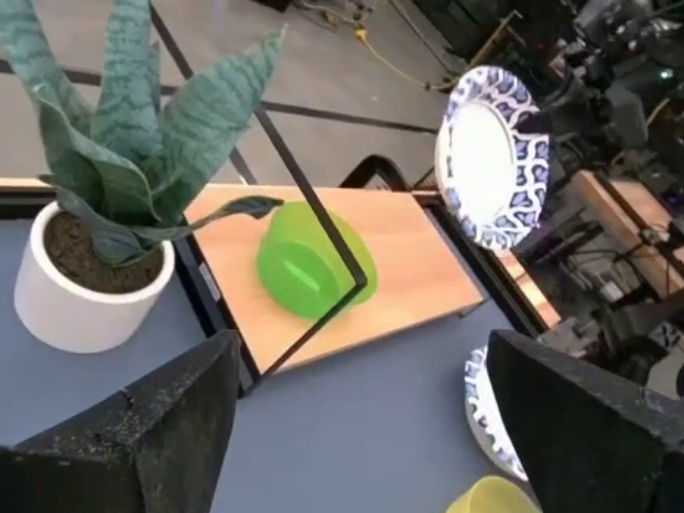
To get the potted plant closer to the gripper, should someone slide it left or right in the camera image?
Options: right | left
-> right
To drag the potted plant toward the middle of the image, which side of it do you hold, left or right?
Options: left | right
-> right
